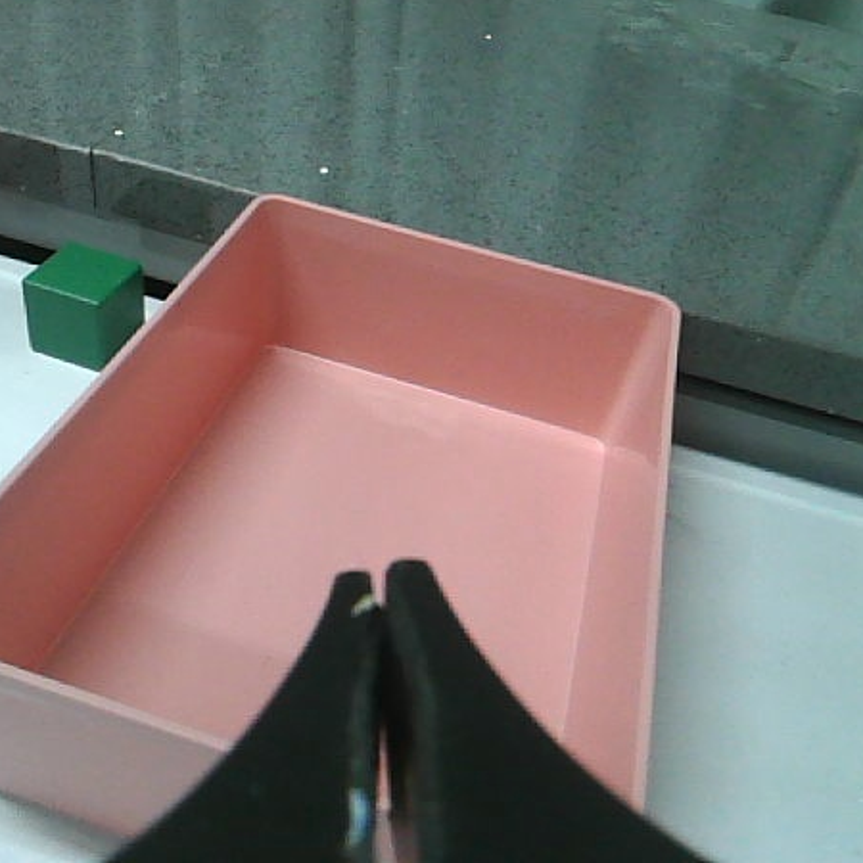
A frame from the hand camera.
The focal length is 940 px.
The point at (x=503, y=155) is 9.2 centimeters above the work surface.
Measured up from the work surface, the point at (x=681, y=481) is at 0.0 centimeters.
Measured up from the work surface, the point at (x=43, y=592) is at 4.1 centimeters.
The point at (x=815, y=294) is 9.3 centimeters above the work surface.
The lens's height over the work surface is 36.4 centimeters.
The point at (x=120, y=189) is 7.7 centimeters above the work surface.
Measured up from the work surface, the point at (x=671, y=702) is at 0.0 centimeters.
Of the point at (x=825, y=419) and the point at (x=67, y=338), the point at (x=67, y=338) is lower.
